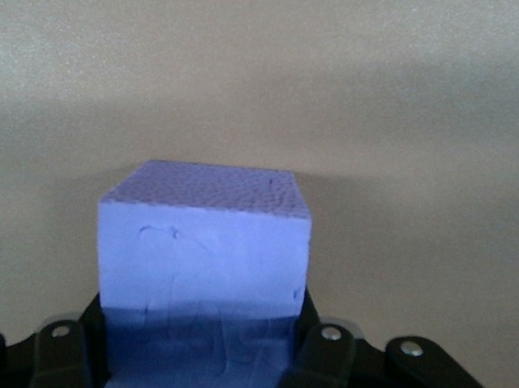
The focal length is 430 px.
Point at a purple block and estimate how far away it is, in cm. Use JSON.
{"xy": [204, 243], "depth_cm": 11.1}
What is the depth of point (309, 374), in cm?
9.0
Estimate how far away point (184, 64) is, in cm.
16.5
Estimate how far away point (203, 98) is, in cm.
16.7
